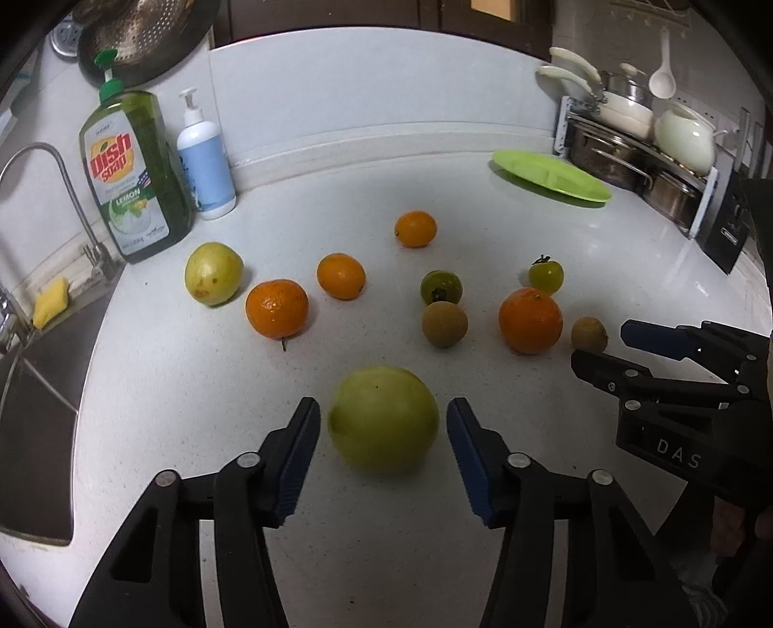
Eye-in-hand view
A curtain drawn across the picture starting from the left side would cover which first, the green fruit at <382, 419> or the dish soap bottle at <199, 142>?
The dish soap bottle.
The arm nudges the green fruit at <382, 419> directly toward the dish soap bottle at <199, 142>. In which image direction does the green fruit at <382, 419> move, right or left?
Left.
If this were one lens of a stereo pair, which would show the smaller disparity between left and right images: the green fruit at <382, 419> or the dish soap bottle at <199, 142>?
The dish soap bottle.
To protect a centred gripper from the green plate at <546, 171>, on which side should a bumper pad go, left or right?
Right.
